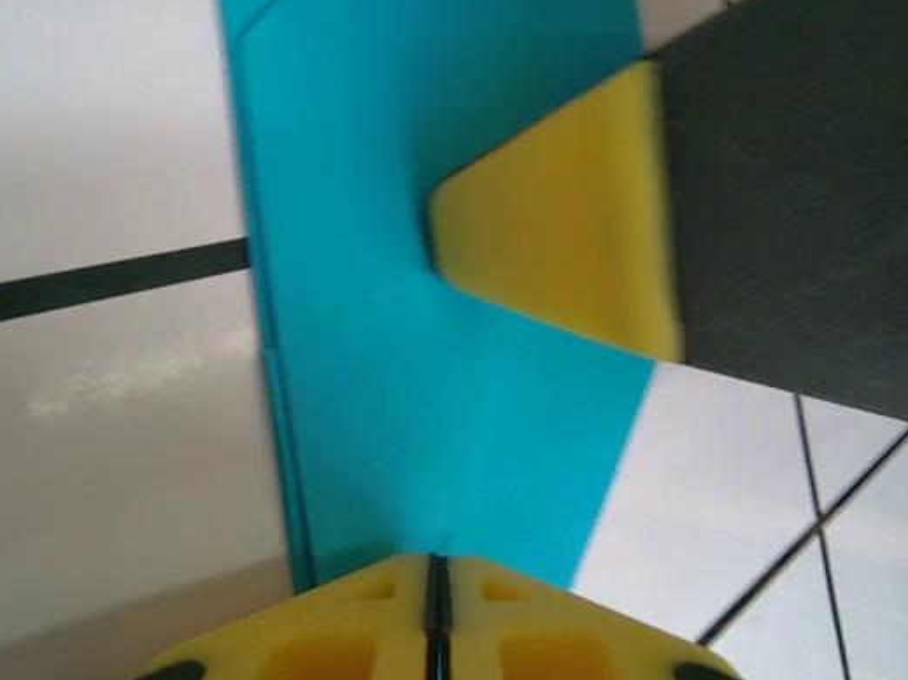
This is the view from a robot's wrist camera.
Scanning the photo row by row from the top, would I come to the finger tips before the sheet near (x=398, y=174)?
No.
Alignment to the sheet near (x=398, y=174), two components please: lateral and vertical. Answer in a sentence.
In the plane perpendicular to the gripper's axis, the tool must move to align with the sheet near (x=398, y=174) by 1 cm to the left and 5 cm up.
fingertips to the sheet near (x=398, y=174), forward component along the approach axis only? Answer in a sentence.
In the gripper's forward direction, the gap from the tips to the sheet near (x=398, y=174) measures 4 cm.
